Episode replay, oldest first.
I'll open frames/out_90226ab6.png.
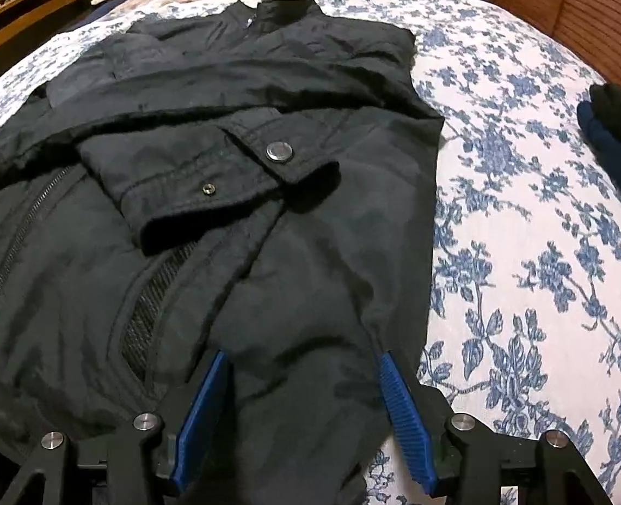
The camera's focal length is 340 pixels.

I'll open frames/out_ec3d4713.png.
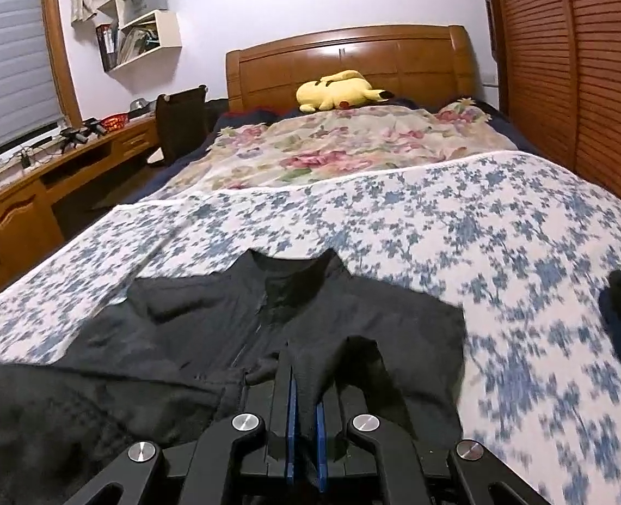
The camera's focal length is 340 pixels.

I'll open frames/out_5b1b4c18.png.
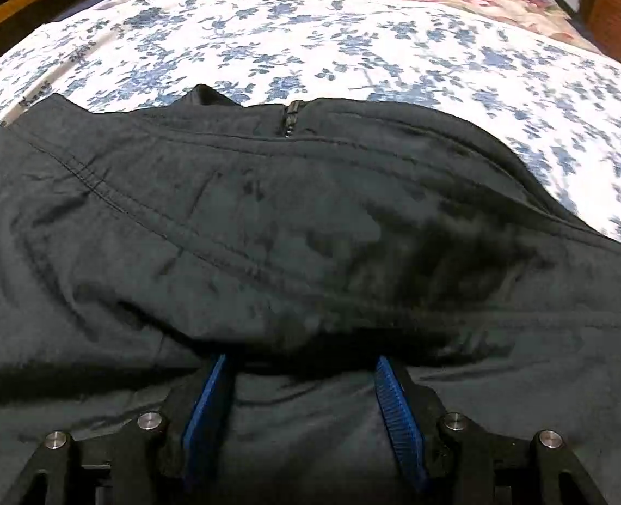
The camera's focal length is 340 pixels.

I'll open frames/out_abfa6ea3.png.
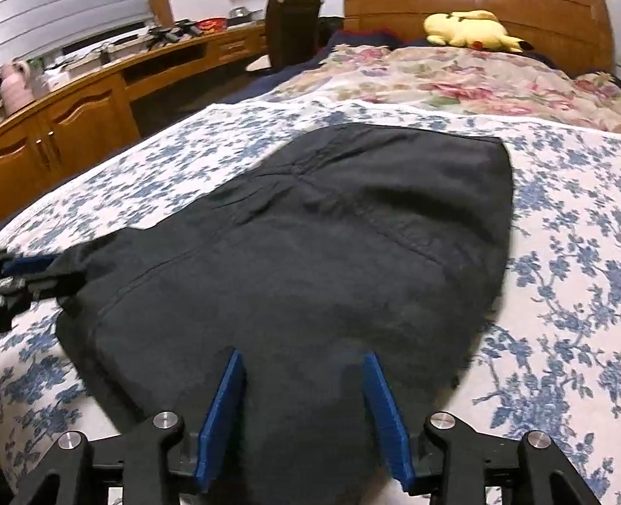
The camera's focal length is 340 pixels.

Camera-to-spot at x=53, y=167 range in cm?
83.3 cm

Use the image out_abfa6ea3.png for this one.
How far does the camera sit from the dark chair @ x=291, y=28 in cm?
109.5 cm

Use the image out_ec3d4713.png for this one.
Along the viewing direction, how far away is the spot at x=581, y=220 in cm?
44.0 cm

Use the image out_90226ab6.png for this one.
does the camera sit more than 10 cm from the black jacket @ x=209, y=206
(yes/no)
yes

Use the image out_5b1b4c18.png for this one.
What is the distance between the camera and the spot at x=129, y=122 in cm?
14.1 cm

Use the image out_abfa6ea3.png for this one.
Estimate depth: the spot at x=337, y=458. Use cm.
10.8 cm

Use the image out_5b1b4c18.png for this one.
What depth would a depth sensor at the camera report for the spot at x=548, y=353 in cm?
10.4 cm

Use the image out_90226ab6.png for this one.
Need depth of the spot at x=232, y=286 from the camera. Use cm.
13.5 cm

